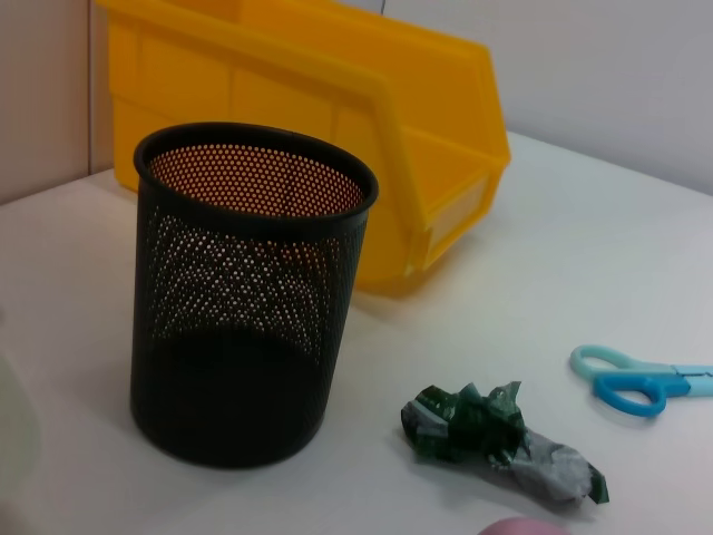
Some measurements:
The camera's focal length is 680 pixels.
Distance from camera to the yellow bin at (334, 112) minus distance to the pen holder at (244, 290): what is it? Roughly is fine.
roughly 108mm
As seen in the photo, which lies farther from the camera: pixel (439, 348) or pixel (301, 180)?
pixel (439, 348)
What's the front-to-back distance from pixel (337, 435) to pixel (579, 181), relative to the camera? Roughly is fine.
roughly 333mm
camera to pixel (545, 219) distance pls
Roughly is fine.
roughly 520mm
depth from camera for pixel (500, 22)
Roughly is fine.
roughly 682mm
How far off is pixel (534, 438) from whoever took this picture? Roughly is fine.
roughly 266mm
In the actual world, the pen holder at (244, 290) is how far from the yellow bin at (334, 112)? Roughly is fine.
roughly 138mm
